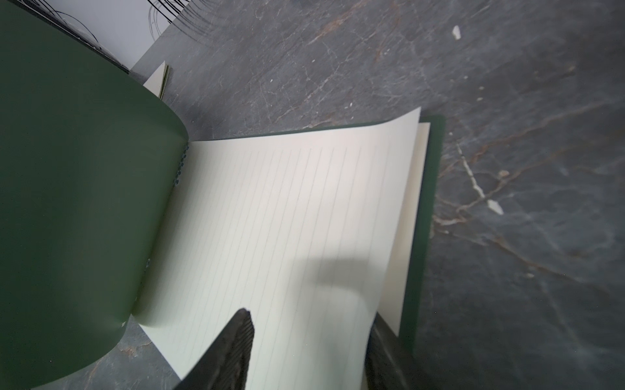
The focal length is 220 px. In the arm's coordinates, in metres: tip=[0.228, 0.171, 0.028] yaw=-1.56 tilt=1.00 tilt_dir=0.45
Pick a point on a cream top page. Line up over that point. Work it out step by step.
Cream top page: at (276, 234)
Going straight down, the gripper lands at: (329, 315)
Error right in the picture ≈ -0.034 m
Error up in the picture ≈ 0.042 m
Picture right, in the arm's axes = (cos(yaw), sin(yaw)) = (cos(-1.56), sin(-1.56)) = (0.011, -1.000)
Picture up, in the arm's axes = (-sin(yaw), cos(yaw)) = (1.000, 0.011)
Move = error right * picture right + error up * picture up = -0.034 * (0.011, -1.000) + 0.042 * (1.000, 0.011) = (0.042, 0.034) m
New position = tip + move = (0.228, 0.171) + (0.042, 0.034) = (0.270, 0.205) m
Length of the move = sqrt(0.042^2 + 0.034^2) = 0.054 m
Already lined up (within 0.02 m)? 0.054 >= 0.02, so no
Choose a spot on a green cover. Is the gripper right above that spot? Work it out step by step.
Green cover: at (94, 140)
Going straight down, the gripper lands at: (329, 315)
Error right in the picture ≈ -0.136 m
Error up in the picture ≈ 0.101 m
Picture right, in the arm's axes = (cos(yaw), sin(yaw)) = (cos(-1.56), sin(-1.56)) = (0.011, -1.000)
Picture up, in the arm's axes = (-sin(yaw), cos(yaw)) = (1.000, 0.011)
Move = error right * picture right + error up * picture up = -0.136 * (0.011, -1.000) + 0.101 * (1.000, 0.011) = (0.100, 0.137) m
New position = tip + move = (0.228, 0.171) + (0.100, 0.137) = (0.328, 0.308) m
Length of the move = sqrt(0.100^2 + 0.137^2) = 0.170 m
Lined up (within 0.02 m)? 0.170 >= 0.02, so no
